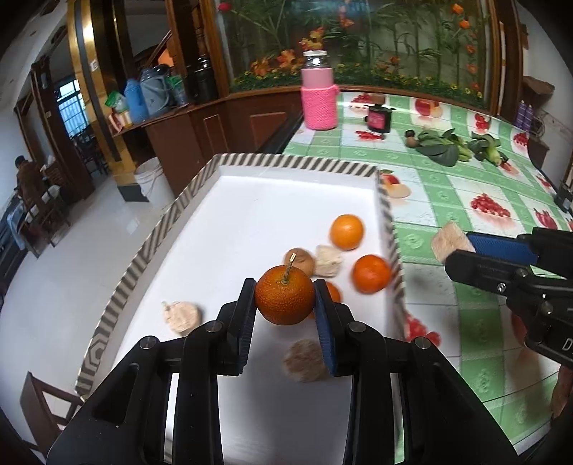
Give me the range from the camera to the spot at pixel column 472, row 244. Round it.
10 cm

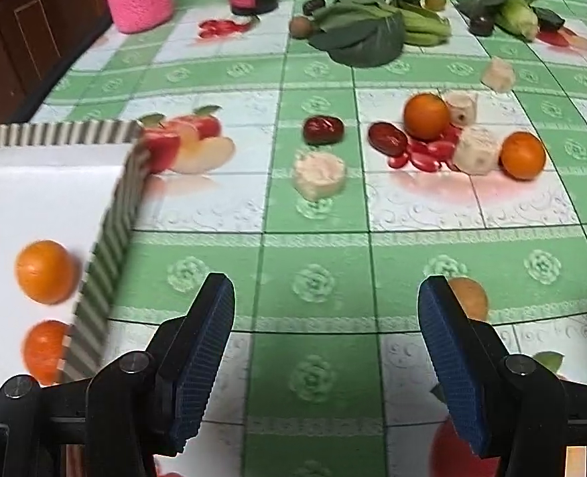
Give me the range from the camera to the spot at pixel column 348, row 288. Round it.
20 cm

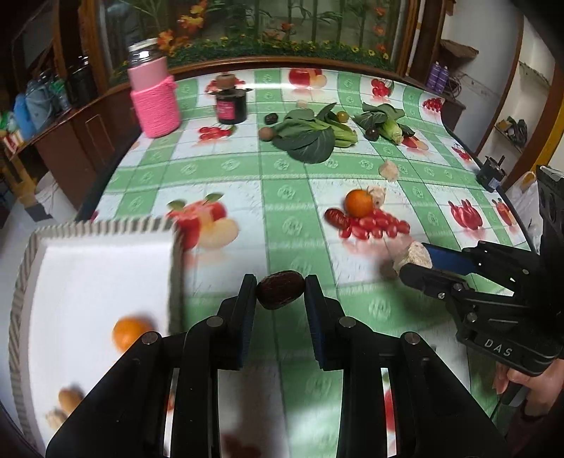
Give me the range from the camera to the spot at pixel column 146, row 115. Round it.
28 cm

